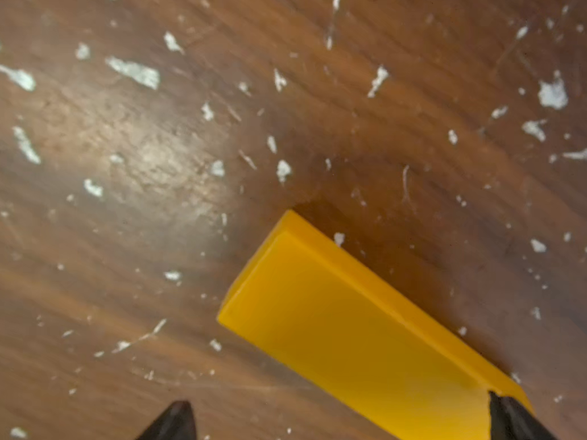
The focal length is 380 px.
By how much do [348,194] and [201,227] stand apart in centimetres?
4.1

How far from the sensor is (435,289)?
109 mm

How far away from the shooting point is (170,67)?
93 millimetres

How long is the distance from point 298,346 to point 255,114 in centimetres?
5.6

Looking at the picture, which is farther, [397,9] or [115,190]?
[115,190]

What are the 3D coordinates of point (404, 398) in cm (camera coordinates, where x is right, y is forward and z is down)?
(3.1, 10.5, 4.6)

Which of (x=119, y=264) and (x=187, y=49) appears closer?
(x=187, y=49)

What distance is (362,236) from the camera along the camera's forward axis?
0.343 feet

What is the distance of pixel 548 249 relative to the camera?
0.335 feet

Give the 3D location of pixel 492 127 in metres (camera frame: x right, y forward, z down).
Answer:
(0.051, 0.092, -0.022)

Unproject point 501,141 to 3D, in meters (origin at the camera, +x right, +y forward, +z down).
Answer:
(0.054, 0.093, -0.019)

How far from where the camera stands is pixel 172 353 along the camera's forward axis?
124 millimetres

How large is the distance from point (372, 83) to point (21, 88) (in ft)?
0.28

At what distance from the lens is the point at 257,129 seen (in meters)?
0.10

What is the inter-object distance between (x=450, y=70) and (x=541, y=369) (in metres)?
0.09

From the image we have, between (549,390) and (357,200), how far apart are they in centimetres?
8.9

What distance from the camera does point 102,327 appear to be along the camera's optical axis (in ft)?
0.40

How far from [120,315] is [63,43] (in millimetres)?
70

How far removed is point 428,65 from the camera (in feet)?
0.29

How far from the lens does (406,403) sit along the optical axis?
106 mm

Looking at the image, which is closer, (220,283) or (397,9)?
(397,9)
